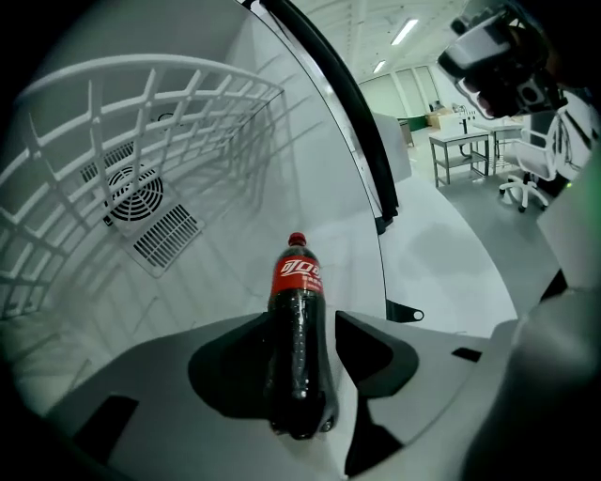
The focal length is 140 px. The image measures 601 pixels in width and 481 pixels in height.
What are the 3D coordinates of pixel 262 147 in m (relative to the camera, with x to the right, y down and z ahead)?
(-0.068, -0.164, 0.215)

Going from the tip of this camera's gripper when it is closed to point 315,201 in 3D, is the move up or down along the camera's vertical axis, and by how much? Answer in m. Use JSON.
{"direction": "up", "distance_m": 0.131}

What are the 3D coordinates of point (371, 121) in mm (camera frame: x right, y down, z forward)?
(107, -185, 167)

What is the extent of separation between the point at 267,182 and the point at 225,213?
0.099 meters

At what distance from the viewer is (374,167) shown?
211mm

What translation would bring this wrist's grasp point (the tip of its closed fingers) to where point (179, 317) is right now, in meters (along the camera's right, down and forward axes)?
(-0.165, 0.044, 0.026)

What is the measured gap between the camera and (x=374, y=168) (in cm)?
21.2

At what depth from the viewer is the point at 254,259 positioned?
0.858ft

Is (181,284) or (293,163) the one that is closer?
(181,284)

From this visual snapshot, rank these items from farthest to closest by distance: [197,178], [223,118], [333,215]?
1. [333,215]
2. [197,178]
3. [223,118]

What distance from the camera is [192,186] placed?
0.620 ft

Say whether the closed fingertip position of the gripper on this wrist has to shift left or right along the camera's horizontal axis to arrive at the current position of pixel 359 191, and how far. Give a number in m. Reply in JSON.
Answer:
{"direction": "right", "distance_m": 0.096}

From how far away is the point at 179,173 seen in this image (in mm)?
170

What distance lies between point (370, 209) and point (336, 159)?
117mm

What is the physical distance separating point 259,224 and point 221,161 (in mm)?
151

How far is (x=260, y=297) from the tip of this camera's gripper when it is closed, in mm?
171

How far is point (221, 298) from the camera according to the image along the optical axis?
0.192 metres

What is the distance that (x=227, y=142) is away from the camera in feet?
0.710

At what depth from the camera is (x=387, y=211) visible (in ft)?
0.863

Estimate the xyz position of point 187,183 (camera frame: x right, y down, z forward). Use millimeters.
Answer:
(-182, -92, 181)

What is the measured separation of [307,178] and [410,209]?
260 mm

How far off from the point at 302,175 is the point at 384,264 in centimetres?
22.2

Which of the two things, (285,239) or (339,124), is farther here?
(285,239)

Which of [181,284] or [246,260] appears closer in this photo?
[181,284]

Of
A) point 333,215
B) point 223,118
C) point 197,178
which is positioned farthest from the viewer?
point 333,215

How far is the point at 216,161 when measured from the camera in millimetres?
229

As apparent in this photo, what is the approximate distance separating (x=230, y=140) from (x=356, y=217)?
0.930 ft
